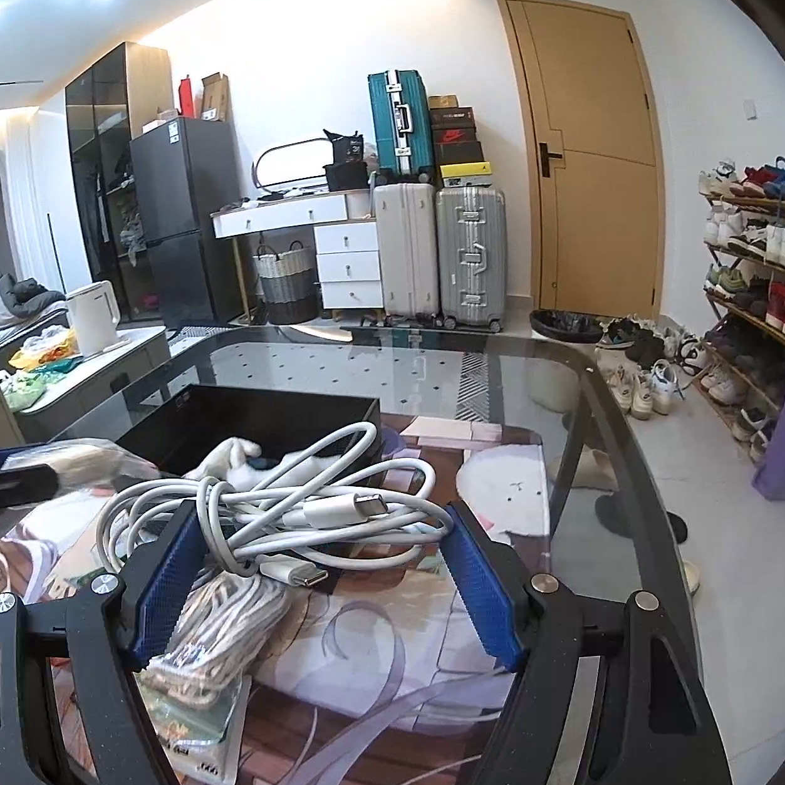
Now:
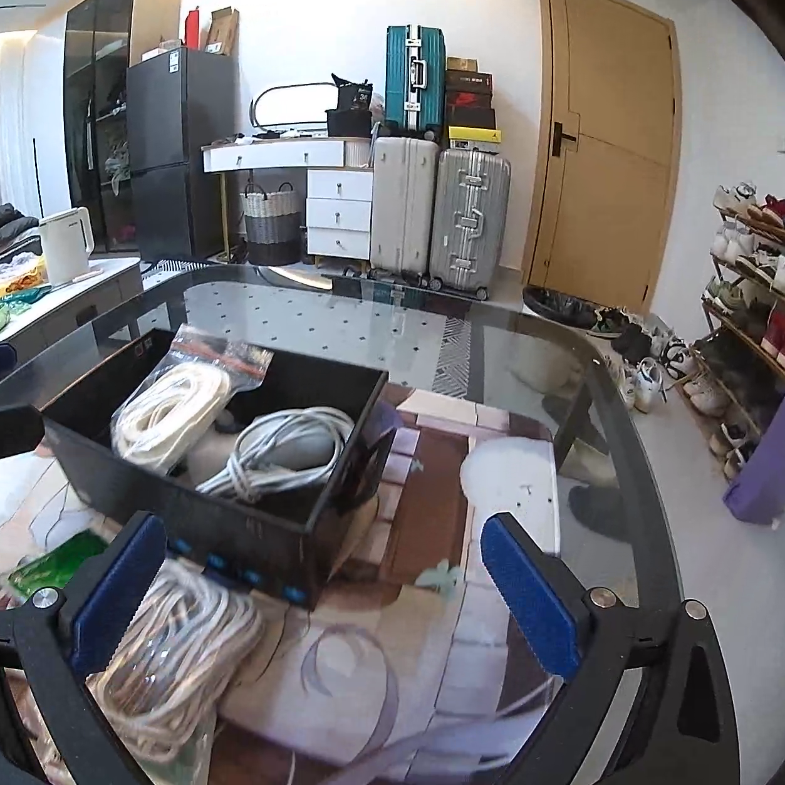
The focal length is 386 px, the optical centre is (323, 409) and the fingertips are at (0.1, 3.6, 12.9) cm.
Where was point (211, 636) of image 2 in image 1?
[246, 607]
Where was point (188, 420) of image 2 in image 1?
[225, 455]
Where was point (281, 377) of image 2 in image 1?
[298, 417]
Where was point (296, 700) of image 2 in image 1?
[318, 665]
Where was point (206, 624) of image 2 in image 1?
[242, 599]
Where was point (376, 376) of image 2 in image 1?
[369, 402]
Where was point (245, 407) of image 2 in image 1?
[272, 446]
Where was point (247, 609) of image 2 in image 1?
[275, 588]
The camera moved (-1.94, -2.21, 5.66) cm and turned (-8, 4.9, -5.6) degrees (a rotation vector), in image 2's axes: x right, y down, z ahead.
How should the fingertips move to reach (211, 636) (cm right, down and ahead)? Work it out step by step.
Same point in image 1: (246, 607)
Lens distortion: too large to triangulate
Depth by eye ≈ 14.4 cm
Right of the camera ≈ -4.9 cm
Down from the camera ≈ 10.0 cm
From the fingertips = (right, down, depth) − fingertips = (-4.9, 10.0, 14.4) − (0.1, 3.6, 12.9) = (-5.0, 6.4, 1.5) cm
Between the fingers? no
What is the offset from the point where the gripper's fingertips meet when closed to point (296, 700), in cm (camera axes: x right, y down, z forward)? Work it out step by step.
Same point in image 1: (318, 665)
Lens distortion: too large to triangulate
Depth by eye ≈ 14.5 cm
Right of the camera ≈ -1.3 cm
Down from the camera ≈ 13.8 cm
From the fingertips = (right, down, depth) − fingertips = (-1.3, 13.8, 14.5) − (0.1, 3.6, 12.9) = (-1.4, 10.2, 1.6) cm
Between the fingers? no
